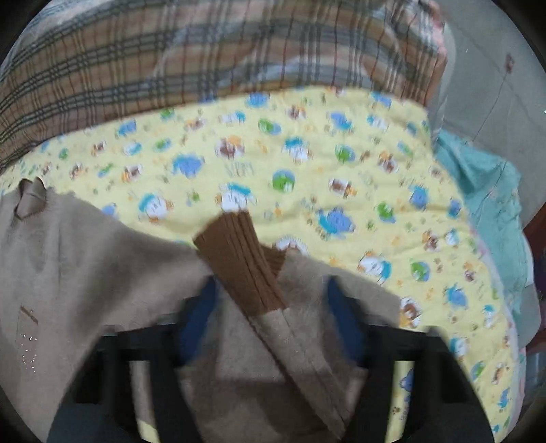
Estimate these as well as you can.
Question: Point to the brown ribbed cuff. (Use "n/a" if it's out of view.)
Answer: (246,266)

